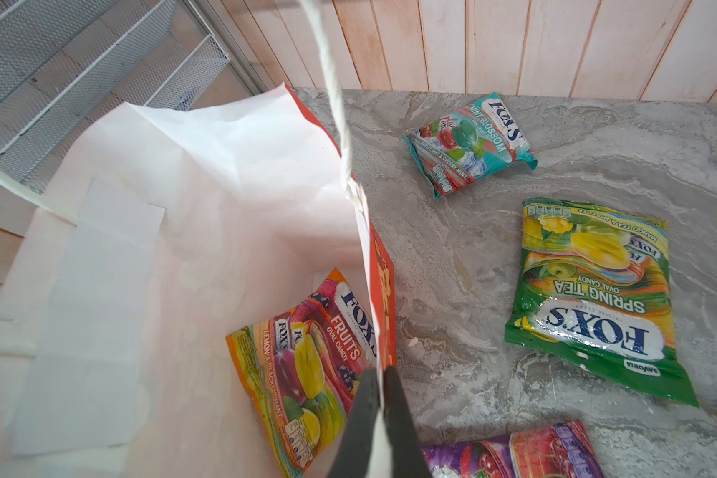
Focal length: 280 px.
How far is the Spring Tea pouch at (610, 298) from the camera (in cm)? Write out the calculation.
Real size ≈ 15.4 cm
Endpoints: (600, 375), (623, 214)
Size in pixels = sqrt((623 - 600)^2 + (375 - 214)^2) = 163 px
Depth = focal length * real size / size in pixels = 280 * 15.4 / 163 = 26.5 cm
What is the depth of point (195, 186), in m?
0.195
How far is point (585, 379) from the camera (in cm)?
25.8
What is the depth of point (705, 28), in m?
0.289
